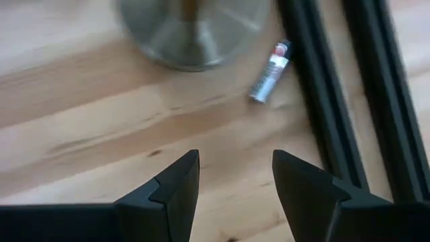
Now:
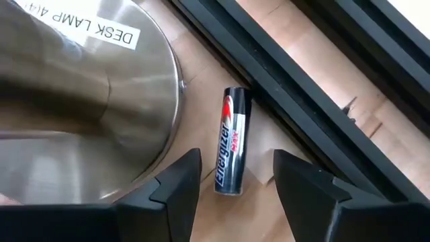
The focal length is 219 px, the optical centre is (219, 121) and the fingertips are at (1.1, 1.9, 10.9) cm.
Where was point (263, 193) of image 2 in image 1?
[271, 114]
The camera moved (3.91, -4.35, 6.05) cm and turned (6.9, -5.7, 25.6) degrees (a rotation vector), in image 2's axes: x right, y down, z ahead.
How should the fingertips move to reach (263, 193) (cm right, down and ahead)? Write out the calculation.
In image 1: (271, 114)
Lens distortion: small
Without the rotation = (271, 114) rotated by (-6.9, 5.7, -25.6) degrees = (291, 112)
Disparity in y = 112 - 193 = -81 px
Pixels from centre = 112 - 121 = -9 px
Depth = (focal length * move down - pixels from centre * move ahead) / disparity = (219 * (-4.35) - (-9) * 6.05) / (-81) = (-952.65 - (-54.45)) / (-81) = -898.2 / (-81) = 11.1 cm
Right of the camera = (x - centre x) * depth / focal length = (263 - 219) * 11.1 / 219 = 2.2 cm
Down from the camera = (y - centre y) * depth / focal length = (193 - 121) * 11.1 / 219 = 3.6 cm
Offset = (right, down, depth) - fingertips = (2.2, 3.6, 11.1) - (1.1, 1.9, 10.9) = (1.1, 1.7, 0.2) cm
Between the fingers? maybe
